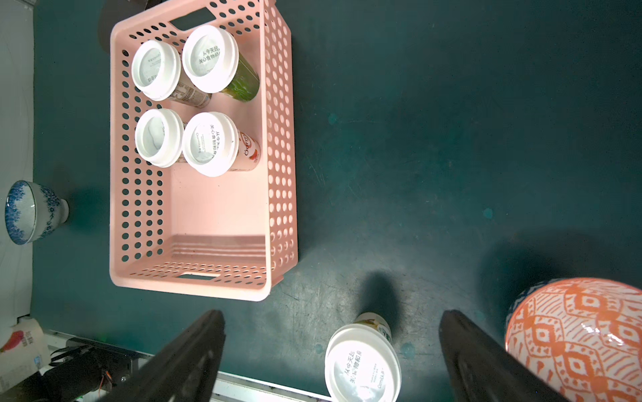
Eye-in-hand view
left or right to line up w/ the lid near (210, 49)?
Left

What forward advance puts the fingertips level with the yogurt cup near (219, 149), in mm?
193 mm

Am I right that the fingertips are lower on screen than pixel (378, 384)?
Nope

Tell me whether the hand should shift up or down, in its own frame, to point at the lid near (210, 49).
Up

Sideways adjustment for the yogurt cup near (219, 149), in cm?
12.8 cm left

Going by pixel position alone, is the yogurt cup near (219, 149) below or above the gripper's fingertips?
Above

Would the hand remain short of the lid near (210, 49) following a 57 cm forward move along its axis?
Nope

